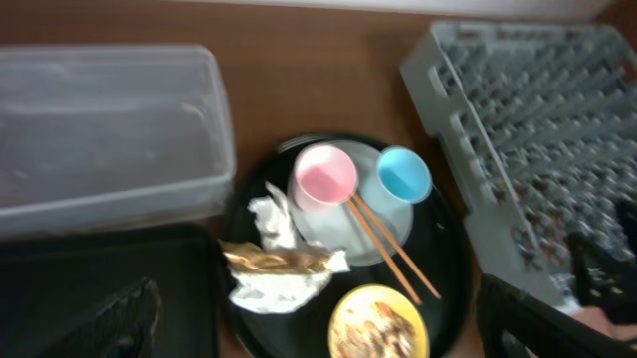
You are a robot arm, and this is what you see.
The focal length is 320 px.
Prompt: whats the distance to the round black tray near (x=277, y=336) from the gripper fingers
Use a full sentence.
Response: Measured from the fingertips, the round black tray near (x=277, y=336) is 34.0cm away.

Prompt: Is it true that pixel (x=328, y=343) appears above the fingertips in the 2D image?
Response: No.

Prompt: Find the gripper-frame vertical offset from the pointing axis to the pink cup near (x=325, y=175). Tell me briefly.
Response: It's 10.8cm down in the gripper's frame.

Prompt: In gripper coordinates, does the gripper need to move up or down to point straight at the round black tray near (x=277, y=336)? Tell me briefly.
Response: Move down.

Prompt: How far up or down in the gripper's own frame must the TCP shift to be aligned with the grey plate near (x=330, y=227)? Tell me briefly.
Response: It's 19.1cm down in the gripper's frame.

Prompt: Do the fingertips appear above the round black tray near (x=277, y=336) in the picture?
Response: Yes.

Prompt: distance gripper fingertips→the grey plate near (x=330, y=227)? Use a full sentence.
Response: Measured at the fingertips, my distance to the grey plate near (x=330, y=227) is 36.7cm.

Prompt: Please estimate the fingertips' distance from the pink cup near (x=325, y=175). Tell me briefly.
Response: The pink cup near (x=325, y=175) sits 32.7cm from the gripper's fingertips.

